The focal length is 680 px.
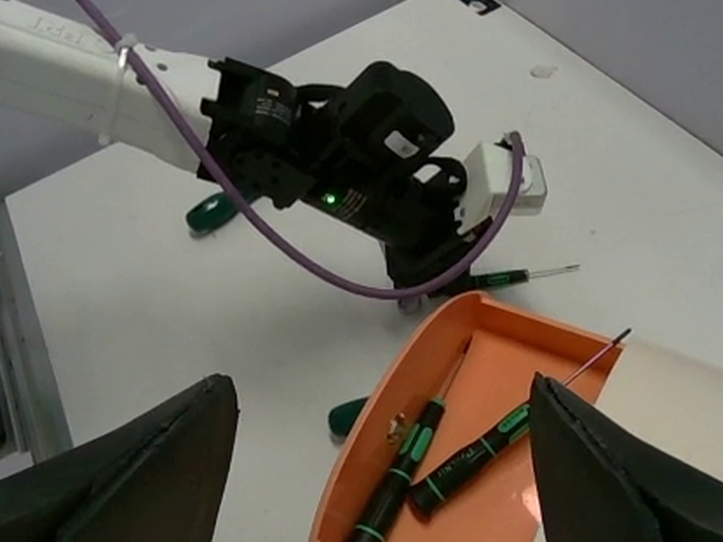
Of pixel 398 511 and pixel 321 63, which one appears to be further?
pixel 321 63

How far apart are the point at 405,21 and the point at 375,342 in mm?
531

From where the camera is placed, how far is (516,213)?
0.528 meters

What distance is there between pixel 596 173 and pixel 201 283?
0.435 m

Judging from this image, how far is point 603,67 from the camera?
807mm

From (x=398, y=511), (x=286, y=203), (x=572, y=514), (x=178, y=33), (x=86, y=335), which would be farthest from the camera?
(x=178, y=33)

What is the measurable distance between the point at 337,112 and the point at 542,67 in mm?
482

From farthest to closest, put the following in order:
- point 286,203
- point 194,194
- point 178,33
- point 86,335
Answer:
point 178,33 → point 194,194 → point 86,335 → point 286,203

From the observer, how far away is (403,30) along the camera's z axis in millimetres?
955

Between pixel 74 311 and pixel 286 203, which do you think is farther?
pixel 74 311

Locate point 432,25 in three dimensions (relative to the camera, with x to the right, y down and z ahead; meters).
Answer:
(0.099, -0.335, 0.949)

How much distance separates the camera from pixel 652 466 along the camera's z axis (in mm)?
90

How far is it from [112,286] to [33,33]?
38.4 centimetres

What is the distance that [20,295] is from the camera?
794 mm

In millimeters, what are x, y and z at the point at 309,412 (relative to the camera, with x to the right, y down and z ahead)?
(-46, 127, 610)

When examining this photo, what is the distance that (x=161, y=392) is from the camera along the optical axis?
0.661 meters

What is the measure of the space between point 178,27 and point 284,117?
22.09 inches

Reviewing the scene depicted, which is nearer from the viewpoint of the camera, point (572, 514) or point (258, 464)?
point (572, 514)

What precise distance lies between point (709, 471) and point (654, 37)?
575mm

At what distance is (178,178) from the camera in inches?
33.92

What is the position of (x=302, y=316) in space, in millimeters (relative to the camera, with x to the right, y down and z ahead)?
(-58, 45, 680)

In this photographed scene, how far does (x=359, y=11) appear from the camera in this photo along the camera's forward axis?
40.48 inches

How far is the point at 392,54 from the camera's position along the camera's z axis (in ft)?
3.035
